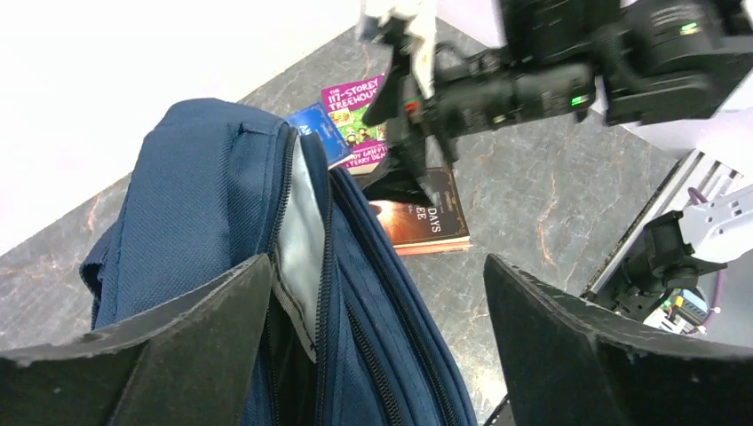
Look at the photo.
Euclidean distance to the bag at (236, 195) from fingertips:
7 cm
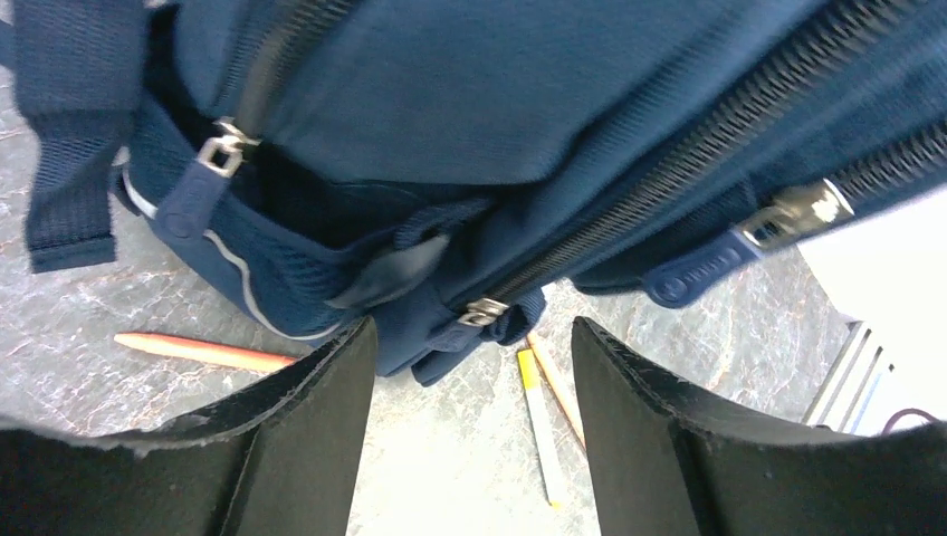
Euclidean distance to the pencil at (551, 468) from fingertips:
27 cm
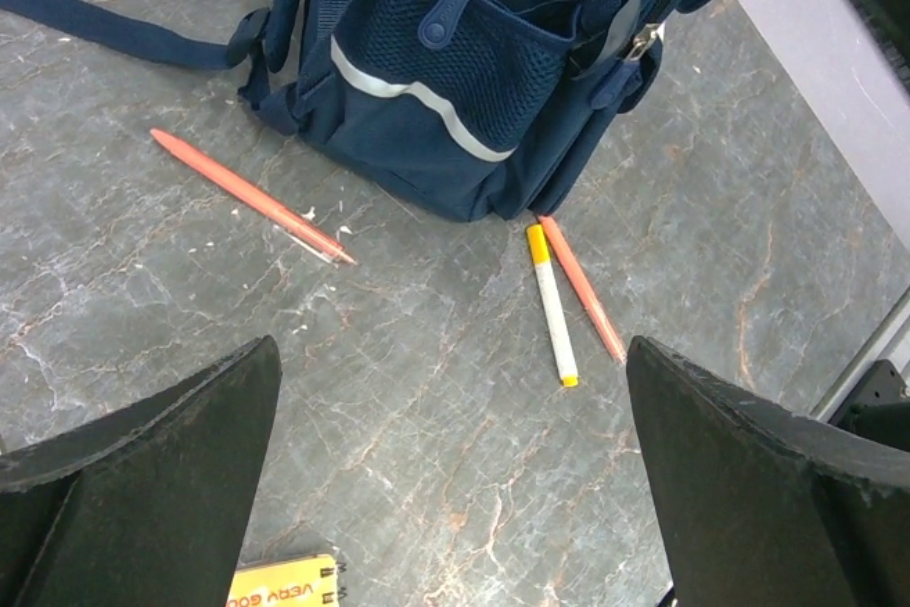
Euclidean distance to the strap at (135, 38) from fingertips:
35 cm
